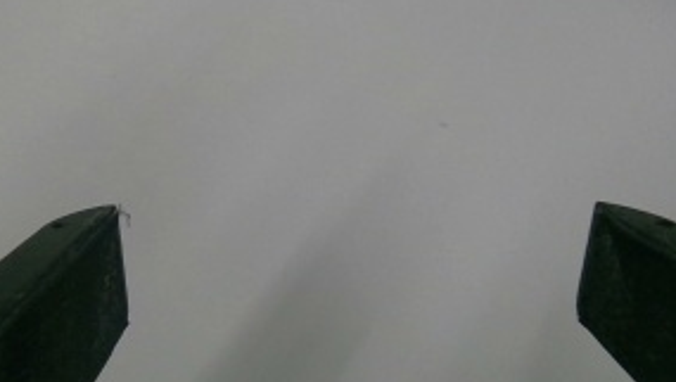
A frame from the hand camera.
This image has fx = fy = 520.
Please tell me the depth of the spot at pixel <259, 271> as seen from the camera. Report lengths in cm. A rough figure will do. Return JSON.
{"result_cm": 16}
Estimate depth: the spot at pixel <342, 39>. Report lengths in cm. A rough figure will do. Return JSON.
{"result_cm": 20}
For the log: distance between the spot at pixel <314, 288> and the spot at pixel <171, 368> in cm? A rough figure will do. Return JSON.
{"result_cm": 5}
From the spot at pixel <361, 271>, how far is the spot at pixel <259, 271> in cm? A rough figure will do. Return JSON.
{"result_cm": 3}
what is distance of the spot at pixel <171, 368> to the camera
Report lengths in cm. A rough figure will do. Return JSON.
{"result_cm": 15}
